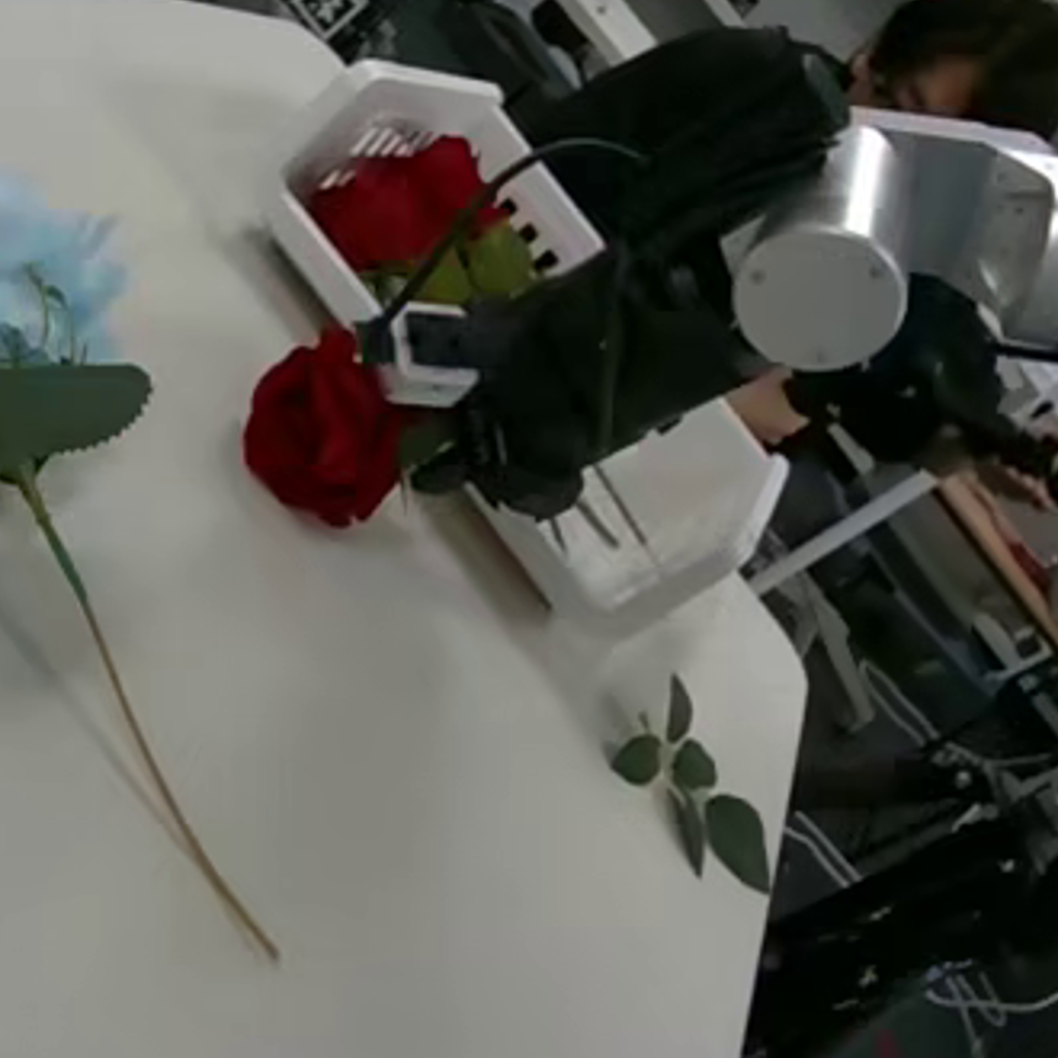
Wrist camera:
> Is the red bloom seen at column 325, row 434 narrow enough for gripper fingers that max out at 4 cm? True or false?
False.
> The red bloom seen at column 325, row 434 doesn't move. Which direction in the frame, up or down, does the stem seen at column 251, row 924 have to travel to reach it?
Up.
